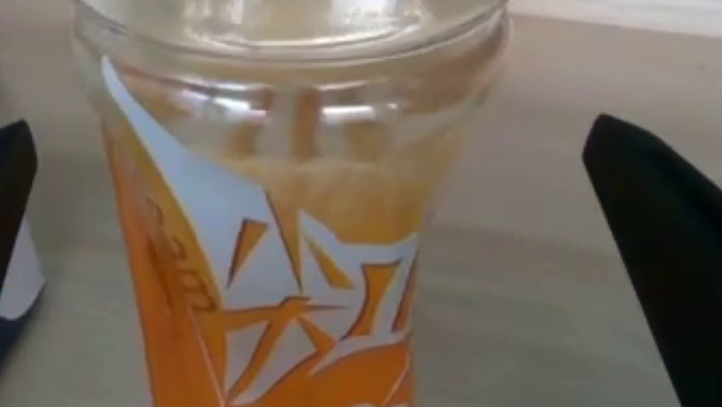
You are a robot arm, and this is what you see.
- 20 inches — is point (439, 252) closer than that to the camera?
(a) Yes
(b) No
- a
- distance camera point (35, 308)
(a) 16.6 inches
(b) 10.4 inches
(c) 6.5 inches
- b
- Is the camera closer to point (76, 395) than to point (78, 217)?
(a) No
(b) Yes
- b
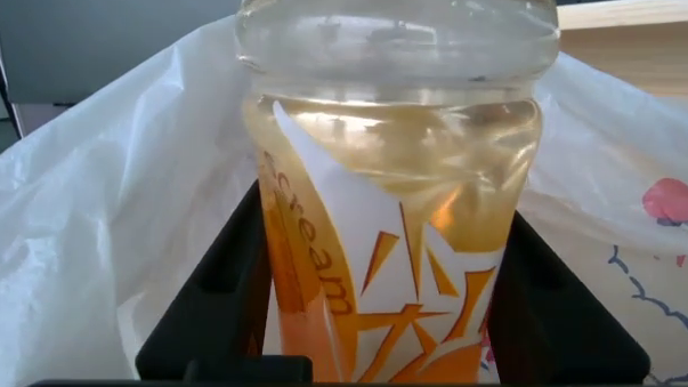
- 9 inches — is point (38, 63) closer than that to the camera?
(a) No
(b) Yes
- a
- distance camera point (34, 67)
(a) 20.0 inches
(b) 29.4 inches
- a
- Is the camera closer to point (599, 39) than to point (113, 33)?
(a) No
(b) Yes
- b
